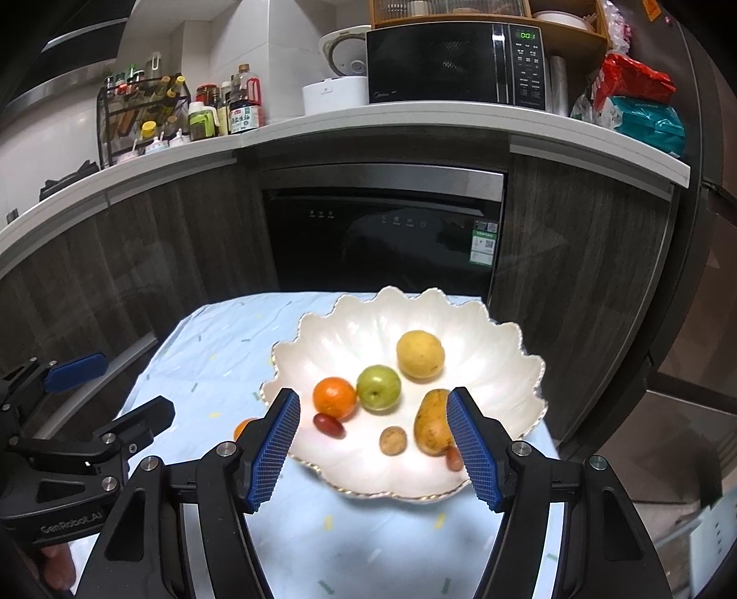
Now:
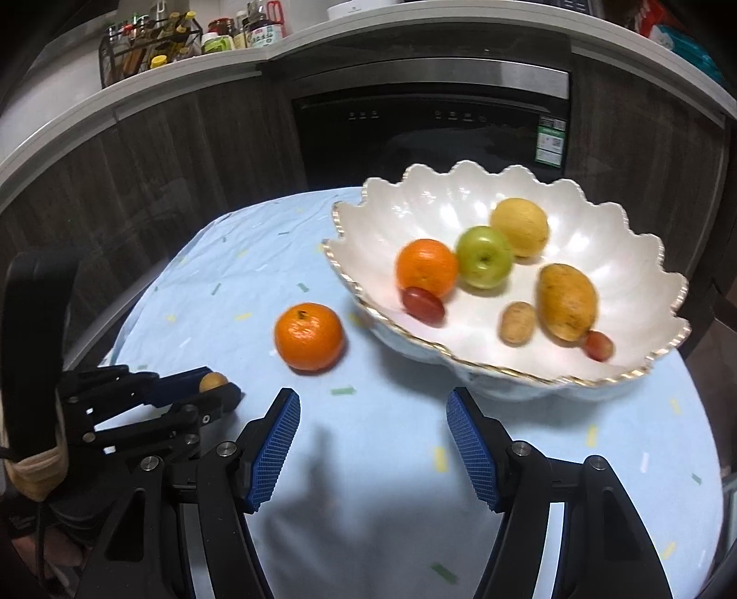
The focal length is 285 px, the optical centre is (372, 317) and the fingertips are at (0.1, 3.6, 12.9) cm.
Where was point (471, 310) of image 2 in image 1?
[364, 427]
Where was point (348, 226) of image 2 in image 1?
[282, 363]
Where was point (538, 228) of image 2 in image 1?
[429, 360]
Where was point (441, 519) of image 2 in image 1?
[325, 557]
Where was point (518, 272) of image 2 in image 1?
[412, 392]
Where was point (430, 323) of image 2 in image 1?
[333, 437]
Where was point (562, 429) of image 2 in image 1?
[416, 513]
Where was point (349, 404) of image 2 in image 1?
[278, 485]
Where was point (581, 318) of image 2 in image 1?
[437, 441]
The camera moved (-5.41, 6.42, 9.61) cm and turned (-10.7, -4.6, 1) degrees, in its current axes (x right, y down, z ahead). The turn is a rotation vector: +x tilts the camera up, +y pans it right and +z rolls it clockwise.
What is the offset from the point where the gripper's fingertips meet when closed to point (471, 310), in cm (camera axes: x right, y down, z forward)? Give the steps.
Same point in image 1: (364, 427)
Lens distortion: small
Corrected for the turn = (364, 427) rotated by (10.7, 4.6, -1) degrees = (388, 369)
Disparity in x = 388 - 471 = -83 px
Pixels from centre = 388 - 372 = 16 px
Depth = (focal length * move right - pixels from centre * move ahead) / disparity = (285 * (-5.41) - 16 * 9.61) / (-83) = (-1541.85 - 153.76) / (-83) = -1695.61 / (-83) = 20.4 cm
Right of the camera ~ 7.4 cm
Down from the camera ~ -0.5 cm
Offset = (right, down, depth) - fingertips = (7.4, -0.5, 20.4) - (0.1, 3.6, 12.9) = (7.3, -4.1, 7.5) cm
If I closed now, would that point be between the fingertips? no
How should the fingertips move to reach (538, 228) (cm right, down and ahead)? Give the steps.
Same point in image 1: (429, 360)
Lens distortion: too large to triangulate
Depth by eye ~ 20.3 cm
Right of the camera ~ 14.0 cm
Down from the camera ~ -7.5 cm
Offset = (right, down, depth) - fingertips = (14.0, -7.5, 20.3) - (0.1, 3.6, 12.9) = (13.9, -11.1, 7.4) cm
If I closed now, would that point be between the fingertips? no
